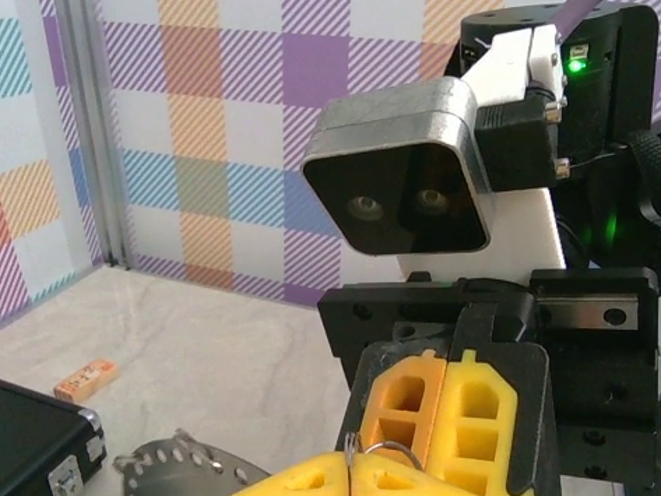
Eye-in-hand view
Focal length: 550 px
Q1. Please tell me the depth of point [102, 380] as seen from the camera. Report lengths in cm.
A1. 58.6

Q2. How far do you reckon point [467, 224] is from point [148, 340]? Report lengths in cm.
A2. 60.0

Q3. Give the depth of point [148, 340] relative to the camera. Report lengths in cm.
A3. 67.0

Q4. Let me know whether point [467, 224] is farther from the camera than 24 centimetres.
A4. Nope.

